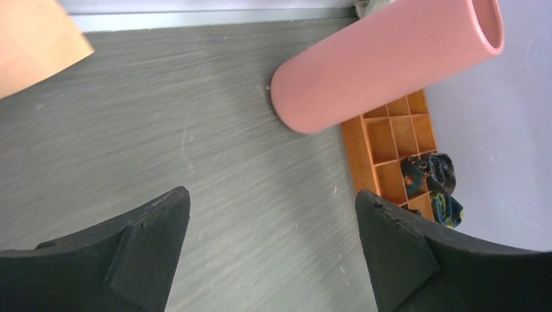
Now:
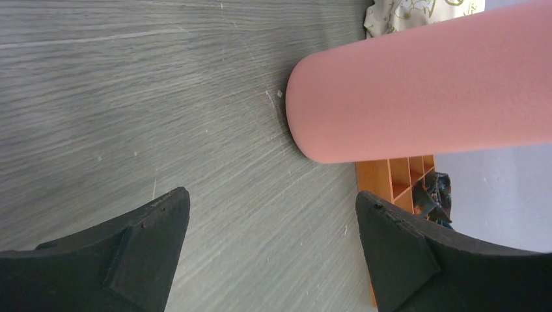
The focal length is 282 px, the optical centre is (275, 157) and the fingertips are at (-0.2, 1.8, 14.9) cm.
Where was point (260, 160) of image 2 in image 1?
[253, 128]
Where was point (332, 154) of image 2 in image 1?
[315, 122]
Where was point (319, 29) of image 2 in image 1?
[301, 45]
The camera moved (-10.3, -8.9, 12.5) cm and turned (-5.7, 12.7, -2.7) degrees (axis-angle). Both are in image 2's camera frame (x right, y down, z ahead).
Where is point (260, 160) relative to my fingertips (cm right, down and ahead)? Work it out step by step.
Match in image 1: (253, 128)
Lens distortion: small
Corrected for the turn = (253, 128) rotated by (5.7, -12.7, 2.7) degrees = (189, 95)
Shift in x = 189 - 260 = -71 px
Pixels from centre = 189 - 275 = -86 px
Depth = (focal length × move right - pixels from centre × move ahead) / shift = (282 × (-10.3) - (-86) × 12.5) / (-71) = (-2904.6 - (-1075)) / (-71) = -1829.6 / (-71) = 25.8 cm
Right of the camera = (x - centre x) × depth / focal length = (260 - 275) × 25.8 / 282 = -1.4 cm
Down from the camera = (y - centre y) × depth / focal length = (160 - 157) × 25.8 / 282 = 0.3 cm
From the fingertips = (right, down, depth) - fingertips = (-1.4, 0.3, 25.8) - (-0.2, 1.8, 14.9) = (-1.2, -1.5, 10.9) cm
Between the fingers? no
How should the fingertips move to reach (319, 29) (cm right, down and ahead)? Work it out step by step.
Match in image 1: (301, 45)
Lens distortion: small
Corrected for the turn = (301, 45) rotated by (5.7, -12.7, 2.7) degrees = (244, 11)
Shift in x = 244 - 319 = -75 px
Pixels from centre = 244 - 275 = -31 px
Depth = (focal length × move right - pixels from centre × move ahead) / shift = (282 × (-10.3) - (-31) × 12.5) / (-75) = (-2904.6 - (-387.5)) / (-75) = -2517.1 / (-75) = 33.6 cm
Right of the camera ≈ 5.3 cm
Down from the camera ≈ -15.4 cm
From the fingertips = (right, down, depth) - fingertips = (5.3, -15.4, 33.6) - (-0.2, 1.8, 14.9) = (5.5, -17.2, 18.7) cm
Between the fingers? no
